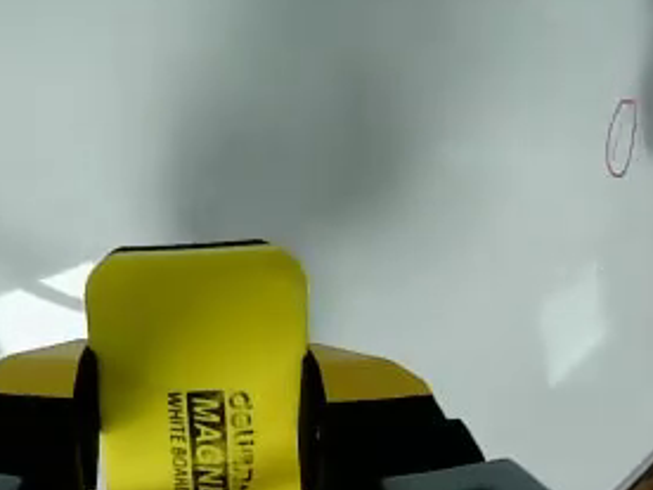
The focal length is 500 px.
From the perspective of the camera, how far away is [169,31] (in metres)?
0.17

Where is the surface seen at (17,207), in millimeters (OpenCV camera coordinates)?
(-119, -11, 168)

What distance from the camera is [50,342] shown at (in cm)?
18.0

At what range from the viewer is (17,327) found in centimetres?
17.5

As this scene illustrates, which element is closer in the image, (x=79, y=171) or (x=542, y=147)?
(x=79, y=171)

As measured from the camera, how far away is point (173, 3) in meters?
0.17

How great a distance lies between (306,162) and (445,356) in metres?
0.12

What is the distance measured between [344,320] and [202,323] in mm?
120

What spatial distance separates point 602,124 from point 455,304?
0.13 metres

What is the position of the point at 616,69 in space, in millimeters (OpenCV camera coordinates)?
(179, -88, 249)

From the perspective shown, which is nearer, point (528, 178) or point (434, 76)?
point (434, 76)

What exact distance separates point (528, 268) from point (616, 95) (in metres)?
0.12

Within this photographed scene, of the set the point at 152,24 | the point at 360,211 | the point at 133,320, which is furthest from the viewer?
the point at 360,211

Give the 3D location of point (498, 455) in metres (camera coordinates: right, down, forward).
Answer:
(0.103, 0.123, 0.258)

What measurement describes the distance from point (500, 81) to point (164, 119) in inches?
6.19

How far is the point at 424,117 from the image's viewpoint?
21.3cm

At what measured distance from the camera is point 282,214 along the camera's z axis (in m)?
0.20

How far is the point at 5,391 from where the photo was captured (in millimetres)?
73

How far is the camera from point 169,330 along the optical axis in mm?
99

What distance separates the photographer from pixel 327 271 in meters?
0.21

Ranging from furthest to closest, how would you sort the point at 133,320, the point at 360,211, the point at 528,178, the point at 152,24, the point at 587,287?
the point at 587,287 → the point at 528,178 → the point at 360,211 → the point at 152,24 → the point at 133,320

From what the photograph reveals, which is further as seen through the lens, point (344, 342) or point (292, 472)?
point (344, 342)

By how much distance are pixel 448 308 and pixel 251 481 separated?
14.7cm
